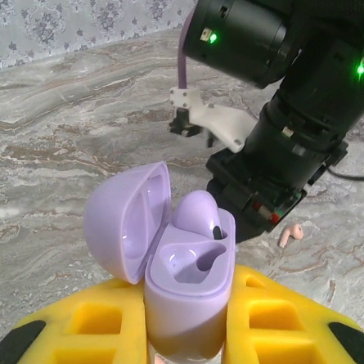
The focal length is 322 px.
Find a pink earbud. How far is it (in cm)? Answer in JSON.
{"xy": [290, 233], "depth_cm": 33.0}
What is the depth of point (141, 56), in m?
0.562
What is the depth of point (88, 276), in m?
0.279
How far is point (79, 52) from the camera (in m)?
0.543
